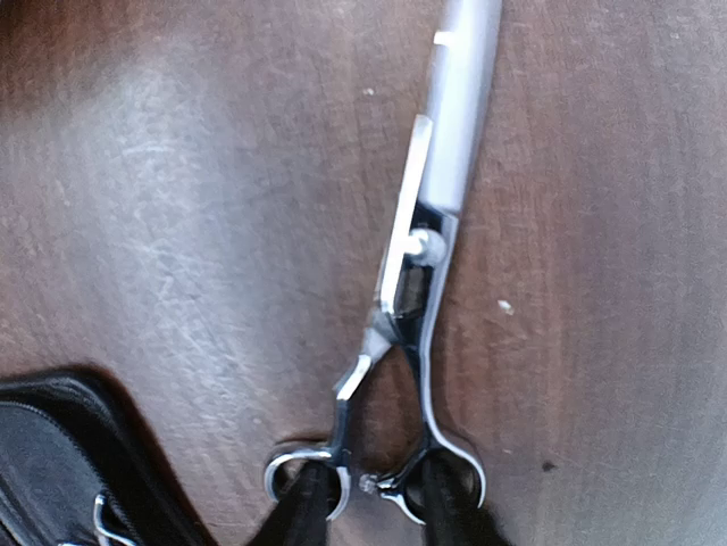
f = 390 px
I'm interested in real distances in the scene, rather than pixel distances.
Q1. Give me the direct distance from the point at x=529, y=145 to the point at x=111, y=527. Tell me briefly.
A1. Around 16.8 centimetres.

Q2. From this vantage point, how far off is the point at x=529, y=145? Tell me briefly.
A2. Close to 7.5 centimetres.

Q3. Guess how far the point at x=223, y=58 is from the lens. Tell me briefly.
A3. About 7.1 centimetres.

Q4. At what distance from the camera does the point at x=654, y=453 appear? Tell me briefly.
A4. Looks like 9.5 centimetres.

